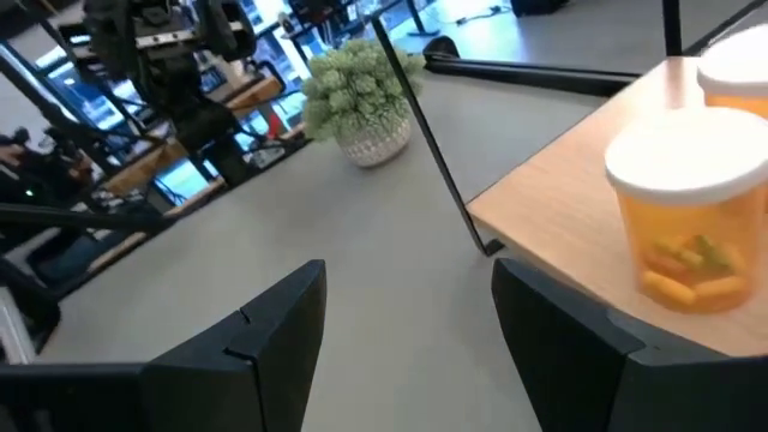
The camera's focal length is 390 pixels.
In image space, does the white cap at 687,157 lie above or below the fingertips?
above

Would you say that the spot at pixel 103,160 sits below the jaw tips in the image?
no

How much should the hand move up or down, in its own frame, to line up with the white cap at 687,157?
up by 2.9 centimetres

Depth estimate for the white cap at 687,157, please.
12.4 centimetres

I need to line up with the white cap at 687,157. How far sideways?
right by 8.7 centimetres

